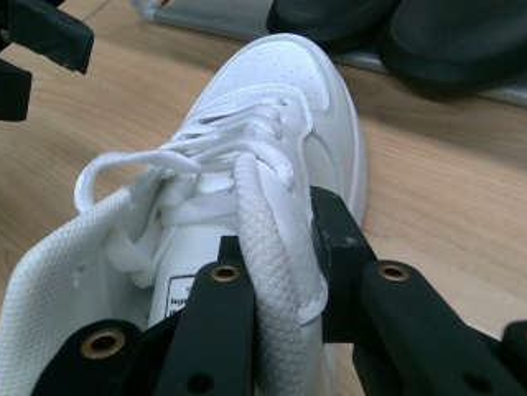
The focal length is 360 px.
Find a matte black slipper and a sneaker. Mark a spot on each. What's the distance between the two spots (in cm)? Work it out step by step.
Matte black slipper: pixel (338, 23), depth: about 22.2 cm
Sneaker: pixel (265, 141), depth: about 11.5 cm
Offset across the image: about 10.2 cm
Depth offset = 22.2 - 11.5 = 10.7 cm
Distance = sqrt(offset across the image^2 + depth offset^2) = sqrt(10.2^2 + 10.7^2) = 14.8 cm
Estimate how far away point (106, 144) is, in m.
0.27
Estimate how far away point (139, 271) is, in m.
0.11
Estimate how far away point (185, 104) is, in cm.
27.4
